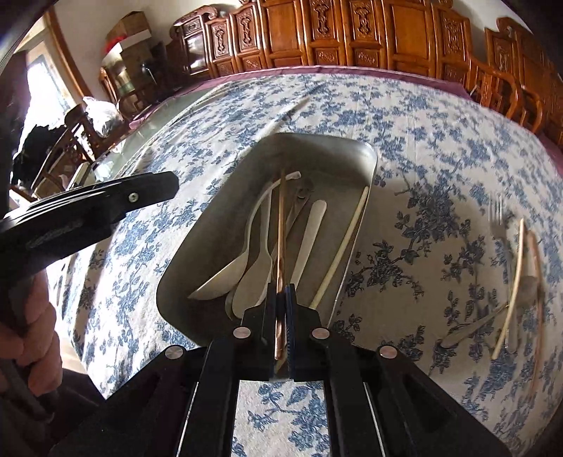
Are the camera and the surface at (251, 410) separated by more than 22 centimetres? nope
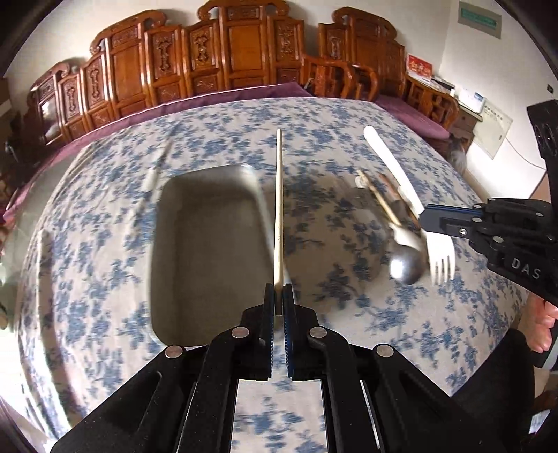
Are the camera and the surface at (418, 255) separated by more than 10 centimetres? yep
